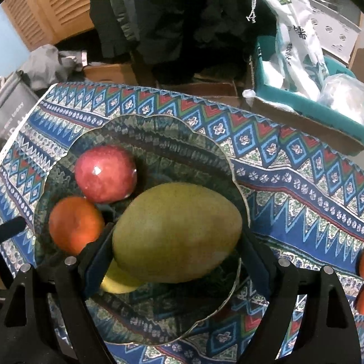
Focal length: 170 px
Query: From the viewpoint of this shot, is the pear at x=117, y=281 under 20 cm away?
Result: Yep
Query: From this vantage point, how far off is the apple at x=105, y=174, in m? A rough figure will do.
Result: Around 0.16 m
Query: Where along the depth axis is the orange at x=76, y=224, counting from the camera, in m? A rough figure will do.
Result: Around 0.14 m
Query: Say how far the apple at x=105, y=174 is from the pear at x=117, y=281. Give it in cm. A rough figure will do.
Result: Around 10 cm
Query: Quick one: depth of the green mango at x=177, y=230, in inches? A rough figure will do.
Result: Around 3 in
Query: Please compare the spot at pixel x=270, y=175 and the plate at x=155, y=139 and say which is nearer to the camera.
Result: The spot at pixel x=270, y=175
